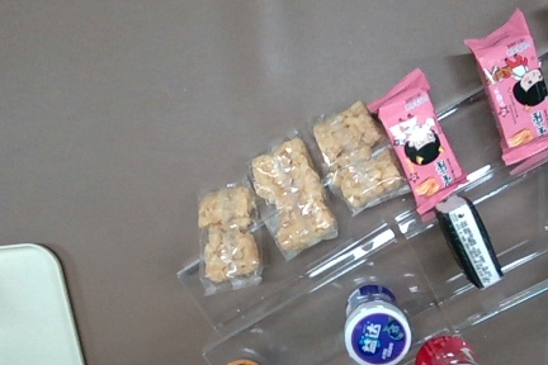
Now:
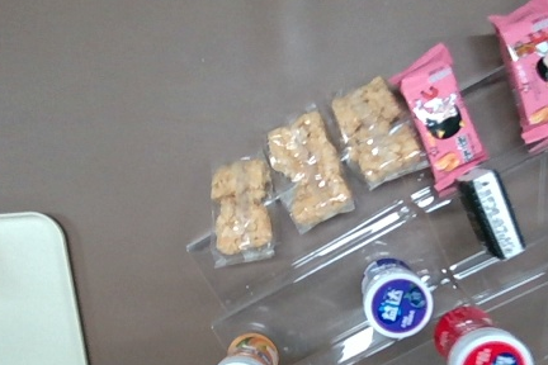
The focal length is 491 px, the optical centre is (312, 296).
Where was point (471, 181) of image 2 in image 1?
[447, 214]
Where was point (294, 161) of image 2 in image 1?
[278, 188]
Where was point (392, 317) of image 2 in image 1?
[372, 349]
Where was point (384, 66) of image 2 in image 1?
[365, 89]
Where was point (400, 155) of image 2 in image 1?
[380, 181]
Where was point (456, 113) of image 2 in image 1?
[434, 139]
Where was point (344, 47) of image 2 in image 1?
[324, 72]
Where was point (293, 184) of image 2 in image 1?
[278, 211]
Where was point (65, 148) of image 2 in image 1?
[56, 181]
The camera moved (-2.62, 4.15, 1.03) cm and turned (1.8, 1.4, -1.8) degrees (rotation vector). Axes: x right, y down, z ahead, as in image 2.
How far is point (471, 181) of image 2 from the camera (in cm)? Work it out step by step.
Same point in image 1: (447, 214)
Lens distortion: small
Corrected for the turn = (447, 214) rotated by (-1.8, -1.4, 1.8) degrees = (436, 234)
Shift in y = 234 - 181 = 53 px
Pixels from centre = 234 - 296 = -62 px
Depth = (focal length * move down - pixels from centre * move ahead) / shift = (491 * 4.15 - (-62) * 1.03) / 53 = (2037.65 - (-63.86)) / 53 = 2101.51 / 53 = 39.7 cm
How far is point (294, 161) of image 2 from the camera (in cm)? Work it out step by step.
Same point in image 1: (278, 188)
Lens distortion: small
Corrected for the turn = (278, 188) rotated by (-1.8, -1.4, 1.8) degrees = (269, 203)
Shift in y = 203 - 161 = 42 px
Pixels from centre = 203 - 296 = -93 px
Depth = (focal length * move down - pixels from centre * move ahead) / shift = (491 * 4.15 - (-93) * 1.03) / 42 = (2037.65 - (-95.79)) / 42 = 2133.44 / 42 = 50.8 cm
